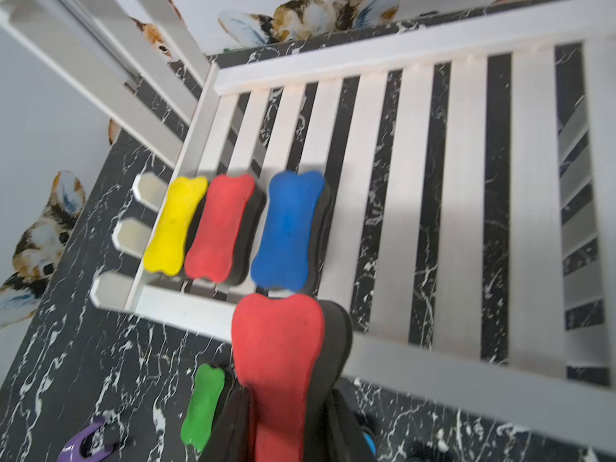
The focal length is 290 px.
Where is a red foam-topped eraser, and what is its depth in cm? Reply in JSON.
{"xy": [210, 263], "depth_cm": 18.5}
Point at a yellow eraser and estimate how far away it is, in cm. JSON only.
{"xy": [164, 254], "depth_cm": 20.3}
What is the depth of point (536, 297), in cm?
13.1
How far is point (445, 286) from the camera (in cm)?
14.7
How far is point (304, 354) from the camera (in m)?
0.09
